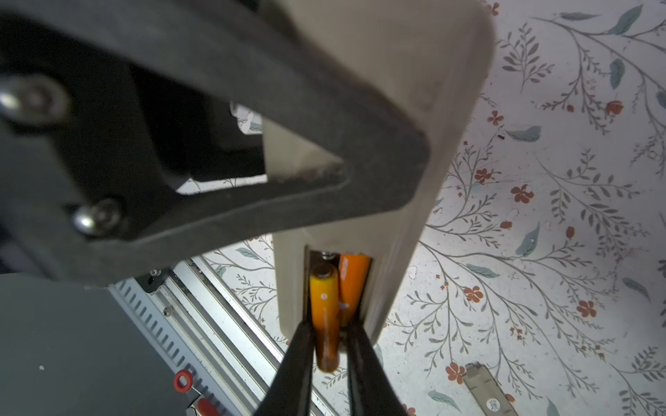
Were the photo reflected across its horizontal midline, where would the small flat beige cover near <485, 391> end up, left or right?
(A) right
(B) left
A
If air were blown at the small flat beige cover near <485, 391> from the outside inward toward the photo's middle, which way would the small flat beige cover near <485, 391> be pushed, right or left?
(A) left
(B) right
A
